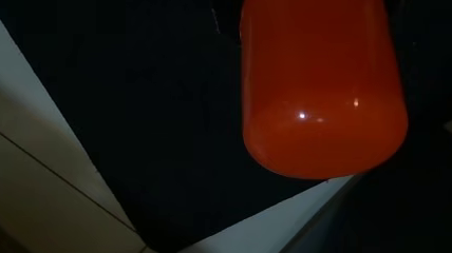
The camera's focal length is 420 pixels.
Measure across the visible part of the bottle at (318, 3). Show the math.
Physical size ≈ 2.3 cm
Edge pixels: (243, 6), (382, 2)
Apparent size = √((382 − 243)² + (6 − 2)²) = 139 px
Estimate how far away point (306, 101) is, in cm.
6.3
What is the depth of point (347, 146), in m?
0.066
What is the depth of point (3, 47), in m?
0.675
